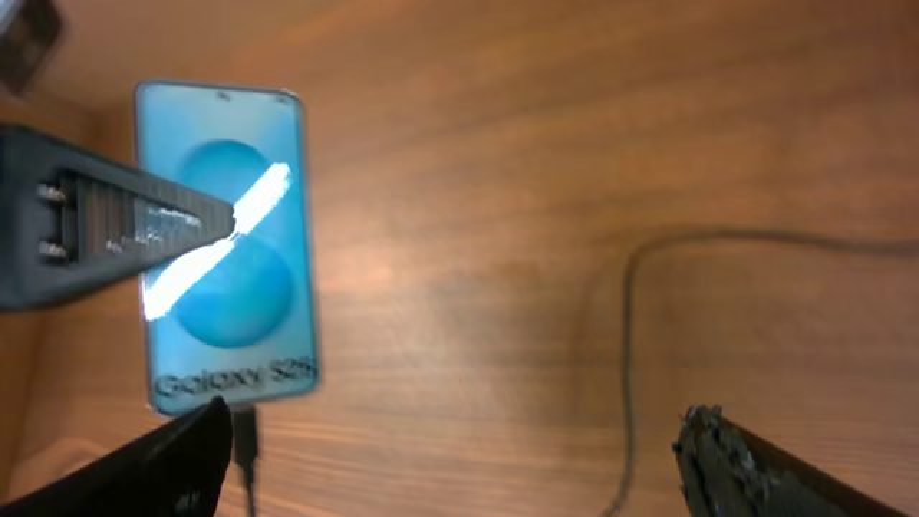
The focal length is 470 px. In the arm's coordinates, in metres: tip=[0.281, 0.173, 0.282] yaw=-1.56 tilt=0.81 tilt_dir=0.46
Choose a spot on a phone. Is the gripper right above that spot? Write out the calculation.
Phone: pixel (227, 300)
Where the gripper would land: (620, 402)
Offset right in the image ≈ -0.133 m
Offset up in the image ≈ 0.044 m
Image right, in the arm's axes = (cos(yaw), sin(yaw)) = (cos(-1.56), sin(-1.56)) = (0.011, -1.000)
Image up, in the arm's axes = (-sin(yaw), cos(yaw)) = (1.000, 0.011)
Move = offset right × image right + offset up × image up = -0.133 × (0.011, -1.000) + 0.044 × (1.000, 0.011) = (0.043, 0.133) m
Target = tip + move = (0.281, 0.173) + (0.043, 0.133) = (0.324, 0.306) m
Length of the move = √(0.043² + 0.133²) = 0.140 m
Lined up (within 0.02 m)? 0.140 ≥ 0.02, so no
